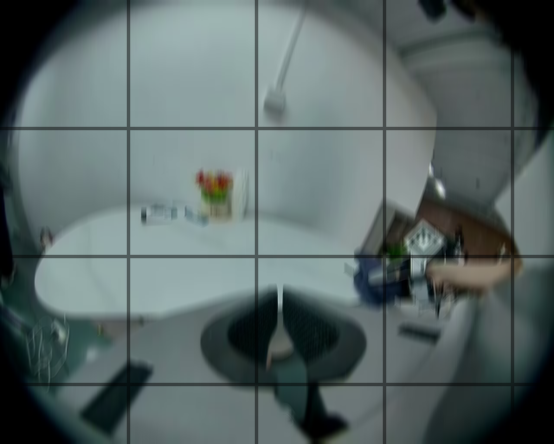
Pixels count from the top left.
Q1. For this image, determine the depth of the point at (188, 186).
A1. 55.0 cm.

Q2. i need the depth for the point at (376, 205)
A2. 92.2 cm.

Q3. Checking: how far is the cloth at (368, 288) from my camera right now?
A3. 28.0 cm.

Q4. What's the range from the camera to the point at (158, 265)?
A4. 24.4 cm.

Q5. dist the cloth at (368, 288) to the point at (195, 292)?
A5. 40.8 cm.

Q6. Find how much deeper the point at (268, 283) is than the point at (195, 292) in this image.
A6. 7.9 cm.

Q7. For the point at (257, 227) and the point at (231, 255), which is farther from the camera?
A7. The point at (257, 227).

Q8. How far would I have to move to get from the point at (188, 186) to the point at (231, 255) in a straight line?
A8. 44.7 cm.

